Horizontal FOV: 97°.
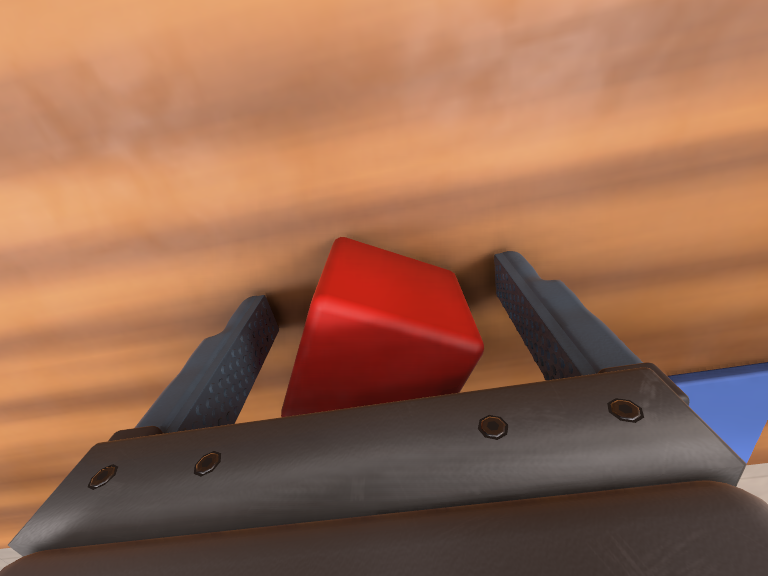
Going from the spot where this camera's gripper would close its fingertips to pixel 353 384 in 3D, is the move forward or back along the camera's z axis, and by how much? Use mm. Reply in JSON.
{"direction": "back", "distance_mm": 44}

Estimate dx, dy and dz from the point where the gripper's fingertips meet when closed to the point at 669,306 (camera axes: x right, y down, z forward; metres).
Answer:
(0.134, 0.006, 0.006)

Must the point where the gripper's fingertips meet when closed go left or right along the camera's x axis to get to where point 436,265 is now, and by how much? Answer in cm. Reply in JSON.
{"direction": "right", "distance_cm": 2.5}

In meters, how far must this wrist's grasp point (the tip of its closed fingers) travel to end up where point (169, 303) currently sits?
0.098

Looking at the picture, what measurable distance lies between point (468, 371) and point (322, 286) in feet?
0.171

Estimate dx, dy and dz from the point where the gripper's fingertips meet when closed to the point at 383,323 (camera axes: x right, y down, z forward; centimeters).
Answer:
(0.2, 0.8, -5.4)

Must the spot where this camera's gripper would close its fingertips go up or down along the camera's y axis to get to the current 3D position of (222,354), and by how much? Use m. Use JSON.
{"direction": "down", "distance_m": 0.020}

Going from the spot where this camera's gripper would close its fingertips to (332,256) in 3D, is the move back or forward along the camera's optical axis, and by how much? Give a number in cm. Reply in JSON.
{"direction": "back", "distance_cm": 3.1}

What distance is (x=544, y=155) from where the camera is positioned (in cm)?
12.8

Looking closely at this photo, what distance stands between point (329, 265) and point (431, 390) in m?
0.053

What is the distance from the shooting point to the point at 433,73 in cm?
11.6

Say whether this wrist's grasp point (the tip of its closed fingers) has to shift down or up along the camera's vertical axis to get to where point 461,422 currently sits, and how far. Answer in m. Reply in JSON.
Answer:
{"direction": "down", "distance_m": 0.020}

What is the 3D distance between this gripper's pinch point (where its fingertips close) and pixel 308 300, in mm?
34

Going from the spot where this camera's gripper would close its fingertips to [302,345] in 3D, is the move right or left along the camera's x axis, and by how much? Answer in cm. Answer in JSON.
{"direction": "left", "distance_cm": 2.3}

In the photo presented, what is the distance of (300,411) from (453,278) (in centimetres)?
7.7

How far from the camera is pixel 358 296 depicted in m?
0.102

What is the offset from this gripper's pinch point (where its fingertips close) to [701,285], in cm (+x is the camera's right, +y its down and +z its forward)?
(14.5, -0.4, 0.1)

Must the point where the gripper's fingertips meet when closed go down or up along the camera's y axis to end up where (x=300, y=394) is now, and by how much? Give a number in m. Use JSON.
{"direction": "down", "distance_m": 0.032}

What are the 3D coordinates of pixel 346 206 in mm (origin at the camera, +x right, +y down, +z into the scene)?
(-15, -33, 137)

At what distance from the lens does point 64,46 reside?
112 mm
